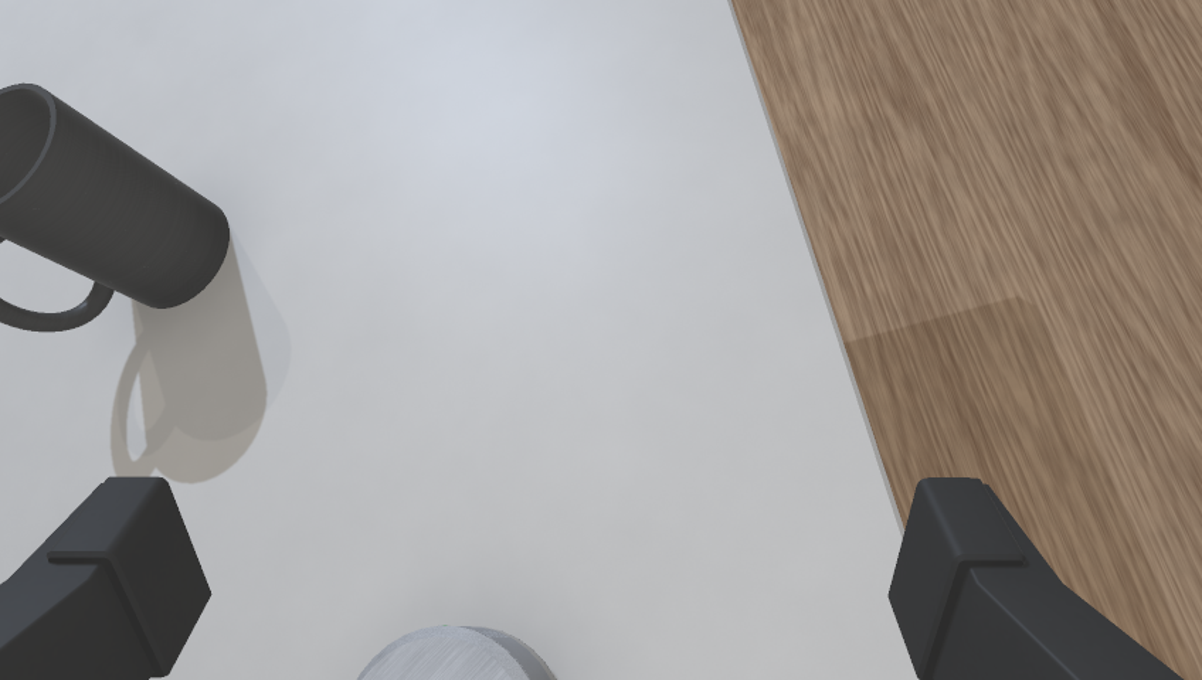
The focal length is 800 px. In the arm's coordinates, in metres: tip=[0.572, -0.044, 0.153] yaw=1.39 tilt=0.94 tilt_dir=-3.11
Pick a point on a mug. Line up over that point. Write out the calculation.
Mug: at (98, 211)
Spot straight below the gripper: (742, 602)
Error right in the picture ≈ -0.278 m
Error up in the picture ≈ 0.171 m
Picture right, in the arm's axes = (cos(yaw), sin(yaw)) = (cos(1.39), sin(1.39)) = (0.180, 0.984)
Picture up, in the arm's axes = (-sin(yaw), cos(yaw)) = (-0.984, 0.180)
Move = error right × picture right + error up × picture up = -0.278 × (0.180, 0.984) + 0.171 × (-0.984, 0.180) = (-0.218, -0.243) m
Target = tip + move = (0.572, -0.044) + (-0.218, -0.243) = (0.354, -0.287) m
Distance to move = √((-0.218)² + (-0.243)²) = 0.326 m
Lined up to begin with (within 0.02 m)? 0.326 ≥ 0.02, so no
